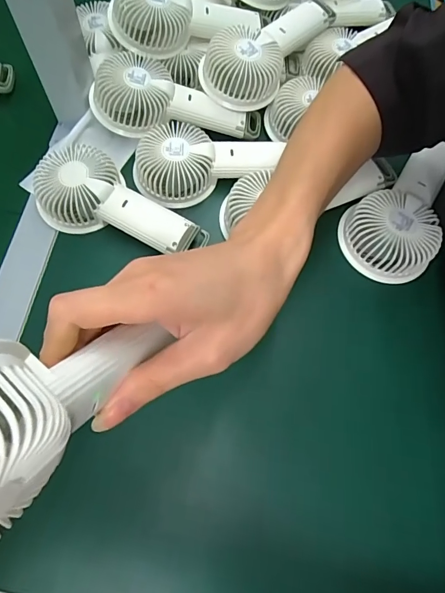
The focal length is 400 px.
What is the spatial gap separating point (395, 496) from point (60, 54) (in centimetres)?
49.1

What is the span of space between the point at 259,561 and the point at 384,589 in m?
0.09

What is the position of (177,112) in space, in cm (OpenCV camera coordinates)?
(-4.7, -19.2, 39.3)

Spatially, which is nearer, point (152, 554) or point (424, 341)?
point (152, 554)

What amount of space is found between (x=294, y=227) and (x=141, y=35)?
0.29m

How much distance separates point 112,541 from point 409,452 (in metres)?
0.26

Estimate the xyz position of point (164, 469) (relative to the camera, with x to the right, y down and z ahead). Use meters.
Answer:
(-0.054, 0.152, 0.391)

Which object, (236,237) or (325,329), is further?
(325,329)

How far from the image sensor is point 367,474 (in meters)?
0.39

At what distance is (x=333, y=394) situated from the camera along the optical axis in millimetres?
419

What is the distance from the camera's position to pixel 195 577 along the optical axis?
1.127 ft

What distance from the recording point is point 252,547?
0.36 m

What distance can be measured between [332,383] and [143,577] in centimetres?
22.6

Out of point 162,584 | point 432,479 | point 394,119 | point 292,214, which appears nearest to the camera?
point 292,214

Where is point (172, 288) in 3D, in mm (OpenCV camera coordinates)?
(-25, -5, 196)

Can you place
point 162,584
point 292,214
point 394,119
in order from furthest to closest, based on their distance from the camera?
point 162,584, point 394,119, point 292,214

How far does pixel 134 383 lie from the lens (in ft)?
0.69

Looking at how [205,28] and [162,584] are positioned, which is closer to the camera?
[162,584]

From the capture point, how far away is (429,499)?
373 millimetres

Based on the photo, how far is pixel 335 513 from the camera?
380 mm

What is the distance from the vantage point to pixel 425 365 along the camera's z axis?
1.308 ft

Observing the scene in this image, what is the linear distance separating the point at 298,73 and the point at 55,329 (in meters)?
0.41

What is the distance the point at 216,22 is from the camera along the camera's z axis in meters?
0.40
